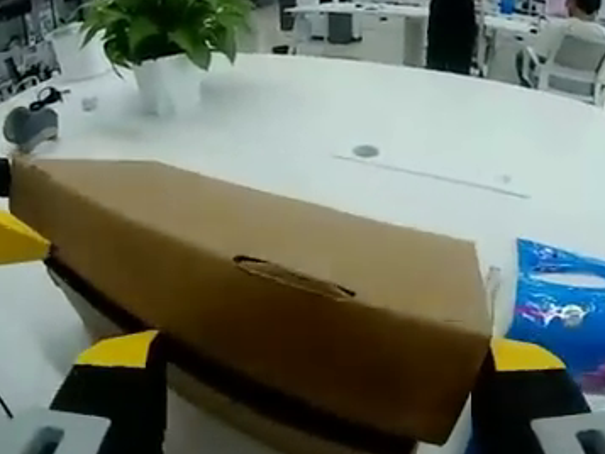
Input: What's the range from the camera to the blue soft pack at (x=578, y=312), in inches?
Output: roughly 7.7in
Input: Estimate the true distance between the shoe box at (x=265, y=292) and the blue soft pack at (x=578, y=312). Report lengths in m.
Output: roughly 0.235m
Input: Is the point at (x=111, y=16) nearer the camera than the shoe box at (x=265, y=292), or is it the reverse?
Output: the shoe box at (x=265, y=292)
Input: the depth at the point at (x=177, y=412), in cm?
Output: roughly 22.6cm
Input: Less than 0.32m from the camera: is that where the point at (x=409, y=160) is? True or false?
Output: false
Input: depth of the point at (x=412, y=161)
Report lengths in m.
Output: roughly 0.495m
